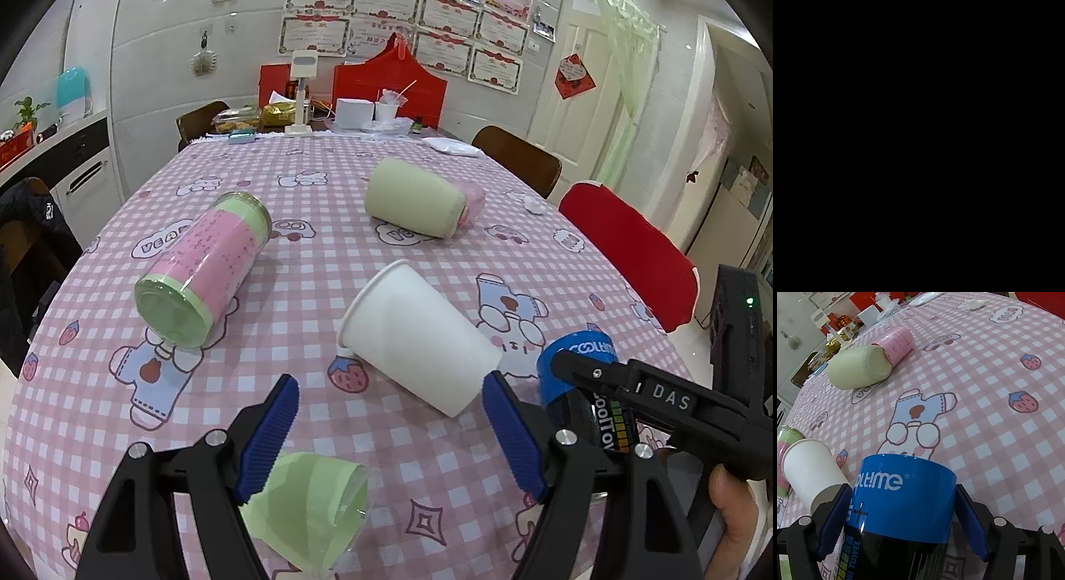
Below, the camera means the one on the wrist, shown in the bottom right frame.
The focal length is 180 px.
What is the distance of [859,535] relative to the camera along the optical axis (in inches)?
2.97

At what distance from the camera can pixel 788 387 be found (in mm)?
1184

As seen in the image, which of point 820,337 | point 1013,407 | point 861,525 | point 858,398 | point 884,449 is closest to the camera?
point 861,525

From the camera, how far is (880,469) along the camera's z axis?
0.089 metres

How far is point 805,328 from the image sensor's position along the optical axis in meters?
0.891

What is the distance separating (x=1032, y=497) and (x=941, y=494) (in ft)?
0.233

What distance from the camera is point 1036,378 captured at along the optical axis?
0.151 meters

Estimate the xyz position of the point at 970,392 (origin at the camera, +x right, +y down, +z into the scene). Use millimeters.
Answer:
(54, -47, 183)

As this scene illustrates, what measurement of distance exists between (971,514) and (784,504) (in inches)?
13.01

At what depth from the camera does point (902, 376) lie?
10.50 inches

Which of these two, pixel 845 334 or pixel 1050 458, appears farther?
pixel 845 334

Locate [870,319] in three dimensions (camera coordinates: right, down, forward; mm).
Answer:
(-224, -555, 680)

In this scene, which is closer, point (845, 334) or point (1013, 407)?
point (1013, 407)

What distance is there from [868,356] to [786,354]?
1.320 m

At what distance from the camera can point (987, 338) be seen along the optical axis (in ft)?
0.740

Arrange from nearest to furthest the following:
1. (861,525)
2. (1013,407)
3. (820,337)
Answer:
1. (861,525)
2. (1013,407)
3. (820,337)

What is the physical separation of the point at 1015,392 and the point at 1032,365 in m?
0.052

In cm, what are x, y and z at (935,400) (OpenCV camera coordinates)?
(1.7, -4.1, 20.1)

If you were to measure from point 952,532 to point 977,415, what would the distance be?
0.347 feet

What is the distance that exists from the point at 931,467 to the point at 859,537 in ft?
0.173

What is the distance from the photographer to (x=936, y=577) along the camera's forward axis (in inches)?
3.02

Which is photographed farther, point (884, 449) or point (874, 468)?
point (884, 449)

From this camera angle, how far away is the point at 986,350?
0.686 feet
